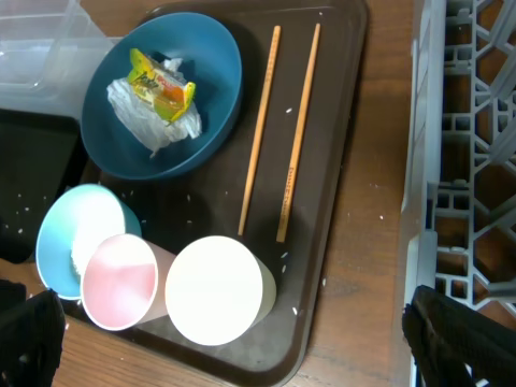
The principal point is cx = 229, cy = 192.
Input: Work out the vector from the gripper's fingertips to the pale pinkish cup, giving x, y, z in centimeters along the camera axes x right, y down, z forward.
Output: (-8.4, 3.0, 19.9)
